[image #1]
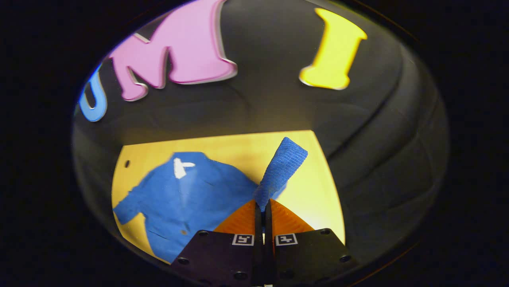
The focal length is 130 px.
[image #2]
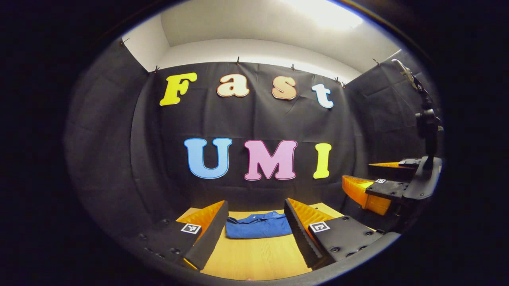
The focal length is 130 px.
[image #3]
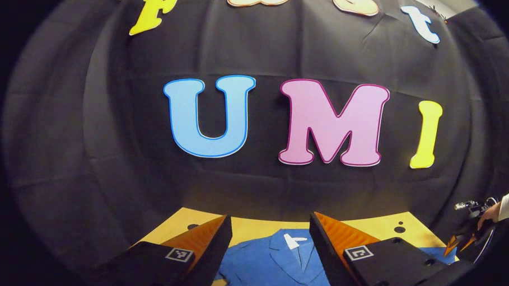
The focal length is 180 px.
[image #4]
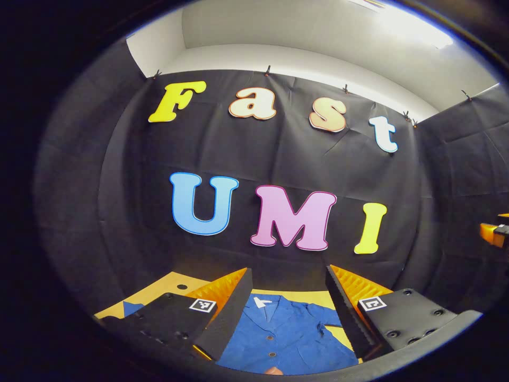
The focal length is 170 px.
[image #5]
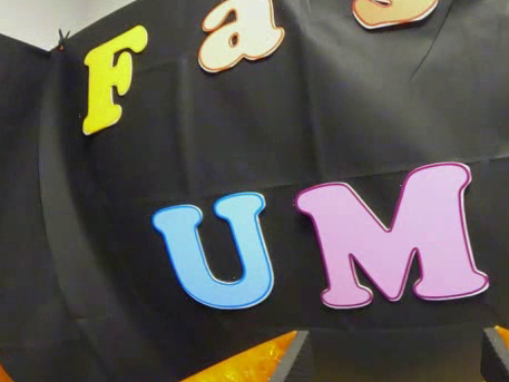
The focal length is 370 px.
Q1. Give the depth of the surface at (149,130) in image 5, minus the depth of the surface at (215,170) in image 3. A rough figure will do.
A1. 23 centimetres

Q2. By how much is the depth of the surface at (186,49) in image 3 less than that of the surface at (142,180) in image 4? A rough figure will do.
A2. 23 centimetres

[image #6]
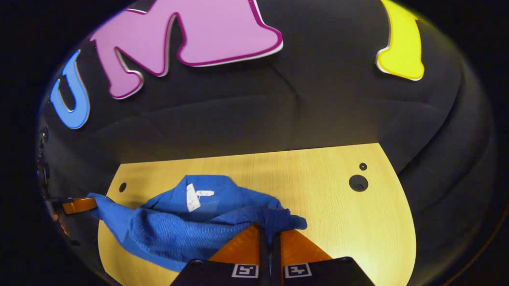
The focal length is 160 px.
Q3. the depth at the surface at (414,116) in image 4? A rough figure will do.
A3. approx. 83 centimetres

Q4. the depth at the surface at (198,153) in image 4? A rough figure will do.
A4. approx. 79 centimetres

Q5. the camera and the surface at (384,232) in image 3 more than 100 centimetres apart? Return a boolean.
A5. false

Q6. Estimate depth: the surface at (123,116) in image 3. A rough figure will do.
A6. approx. 65 centimetres

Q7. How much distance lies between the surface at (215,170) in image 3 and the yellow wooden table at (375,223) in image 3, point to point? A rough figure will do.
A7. approx. 76 centimetres

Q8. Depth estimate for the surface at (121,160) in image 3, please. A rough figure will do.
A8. approx. 66 centimetres

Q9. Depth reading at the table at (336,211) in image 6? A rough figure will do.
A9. approx. 28 centimetres

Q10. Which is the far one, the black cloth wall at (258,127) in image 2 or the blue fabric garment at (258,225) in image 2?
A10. the black cloth wall

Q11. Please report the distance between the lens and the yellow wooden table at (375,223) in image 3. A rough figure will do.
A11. approx. 60 centimetres

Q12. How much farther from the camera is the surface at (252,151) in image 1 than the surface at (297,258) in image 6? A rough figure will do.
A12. 43 centimetres

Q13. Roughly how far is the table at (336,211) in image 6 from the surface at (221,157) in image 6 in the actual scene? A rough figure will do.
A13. approx. 37 centimetres

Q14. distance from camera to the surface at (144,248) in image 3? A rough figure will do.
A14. approx. 7 centimetres

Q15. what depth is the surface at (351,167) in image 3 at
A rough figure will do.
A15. approx. 58 centimetres

